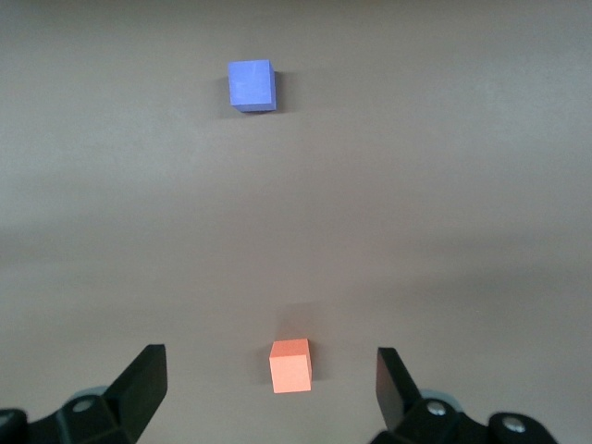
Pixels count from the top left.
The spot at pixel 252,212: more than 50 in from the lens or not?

No.

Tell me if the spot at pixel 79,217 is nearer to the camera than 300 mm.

No.

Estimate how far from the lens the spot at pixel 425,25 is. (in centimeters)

It's roughly 53.8 cm from the lens.

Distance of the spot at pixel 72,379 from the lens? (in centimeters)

I'd estimate 66.2 cm.

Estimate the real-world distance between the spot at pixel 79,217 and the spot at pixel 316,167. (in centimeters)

It's about 41.7 cm.

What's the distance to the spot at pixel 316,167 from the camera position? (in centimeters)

Its depth is about 58.0 cm.

